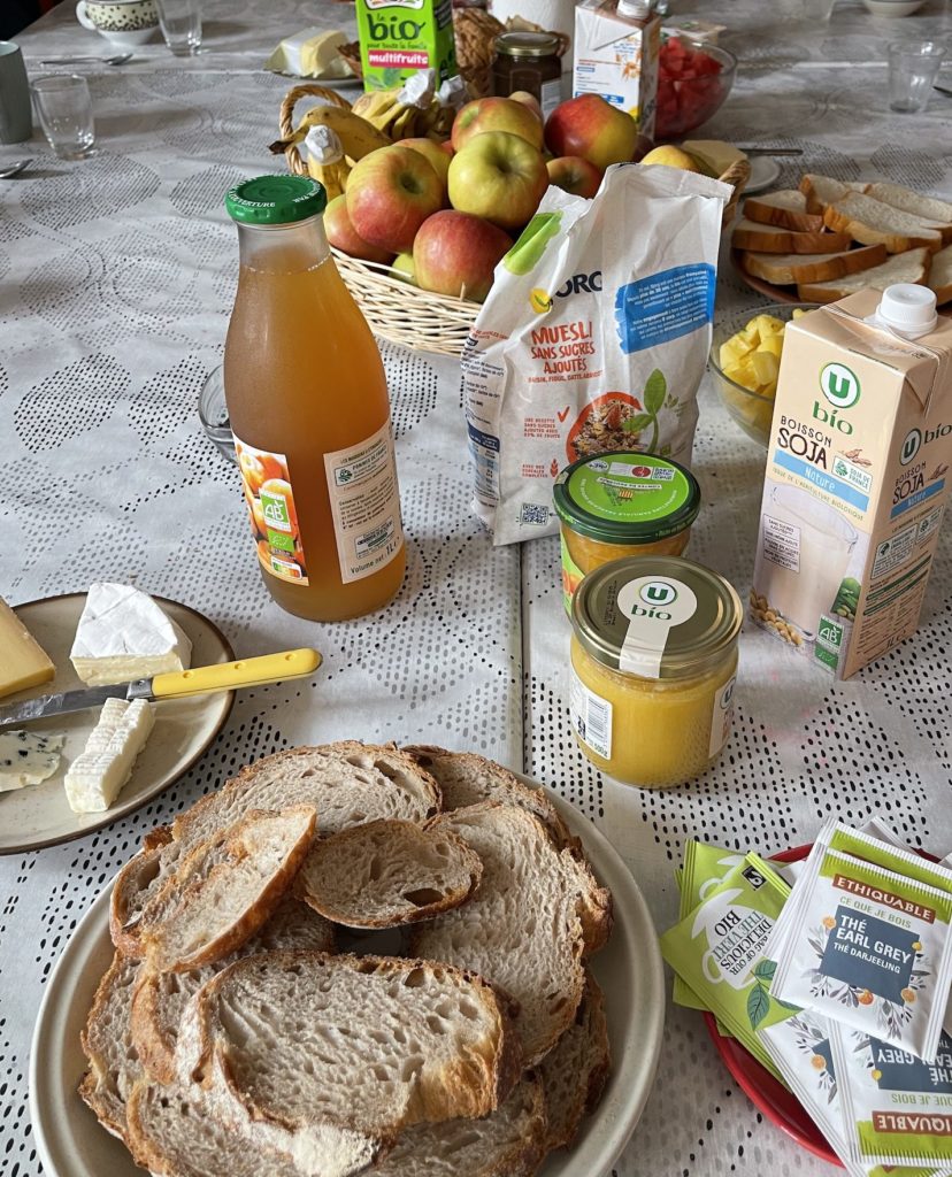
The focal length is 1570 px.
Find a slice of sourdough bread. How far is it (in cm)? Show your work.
Position in the image: (346, 1048)
Opposite edges: (179, 1046), (517, 1051)
Size in the image = sqrt((517 - 179)**2 + (1051 - 1046)**2) = 338 px
Actual size ~ 14.2 cm
Distance from the camera = focal length * actual size / size in the image = 1570 * 14.2 / 338 = 66.0 cm
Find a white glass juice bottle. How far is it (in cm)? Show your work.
Position in the image: (309, 412)
Opposite edges: (270, 176), (342, 617)
Size in the image = sqrt((342 - 270)**2 + (617 - 176)**2) = 447 px
Actual size ~ 24.4 cm
Distance from the camera = focal length * actual size / size in the image = 1570 * 24.4 / 447 = 85.7 cm
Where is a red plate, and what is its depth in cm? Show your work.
Position in the image: (761, 1078)
Opposite edges: (773, 1123), (792, 847)
Size in the image = sqrt((792 - 773)**2 + (1123 - 847)**2) = 277 px
Actual size ~ 11.9 cm
Distance from the camera = focal length * actual size / size in the image = 1570 * 11.9 / 277 = 67.4 cm
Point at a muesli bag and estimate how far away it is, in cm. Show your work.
Position in the image: (592, 337)
Opposite edges: (493, 541), (681, 170)
Size in the image = sqrt((681 - 493)**2 + (541 - 170)**2) = 416 px
Actual size ~ 24.5 cm
Distance from the camera = focal length * actual size / size in the image = 1570 * 24.5 / 416 = 92.5 cm
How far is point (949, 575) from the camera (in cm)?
94.9
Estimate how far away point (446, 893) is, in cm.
71.3
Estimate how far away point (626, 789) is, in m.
0.827
